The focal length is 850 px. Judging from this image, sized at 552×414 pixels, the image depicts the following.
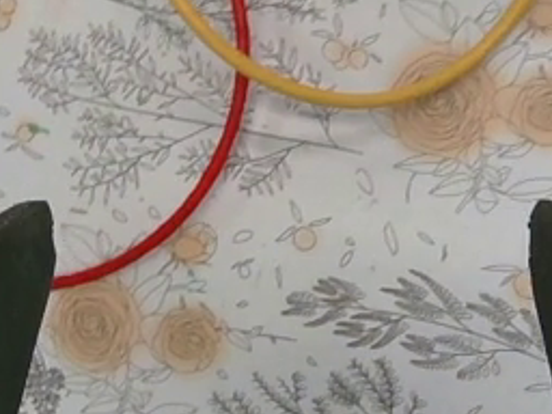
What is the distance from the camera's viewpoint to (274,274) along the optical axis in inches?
13.74

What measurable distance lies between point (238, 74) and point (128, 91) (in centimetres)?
5.7

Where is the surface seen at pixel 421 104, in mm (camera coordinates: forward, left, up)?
(334, -58, 41)

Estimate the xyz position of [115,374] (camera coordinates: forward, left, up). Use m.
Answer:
(0.365, 0.067, -0.069)

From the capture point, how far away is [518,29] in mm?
324

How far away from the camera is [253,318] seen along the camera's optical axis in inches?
13.83

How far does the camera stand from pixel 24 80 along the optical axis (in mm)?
372

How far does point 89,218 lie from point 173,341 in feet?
0.207

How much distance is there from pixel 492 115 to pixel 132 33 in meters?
0.155

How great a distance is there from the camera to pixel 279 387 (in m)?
0.350

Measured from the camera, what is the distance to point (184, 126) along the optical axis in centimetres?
35.6

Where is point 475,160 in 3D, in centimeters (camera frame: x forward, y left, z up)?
(33.0, -7.8, 1.8)

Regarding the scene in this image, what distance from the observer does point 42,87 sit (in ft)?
1.214

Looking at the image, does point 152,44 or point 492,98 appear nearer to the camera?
point 492,98

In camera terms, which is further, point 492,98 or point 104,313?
point 104,313

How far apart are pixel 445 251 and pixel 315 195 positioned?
56 millimetres

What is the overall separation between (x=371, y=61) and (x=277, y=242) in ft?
0.272

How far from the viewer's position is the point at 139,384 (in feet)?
1.191

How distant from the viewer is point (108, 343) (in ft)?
1.199

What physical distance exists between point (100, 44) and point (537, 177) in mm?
191
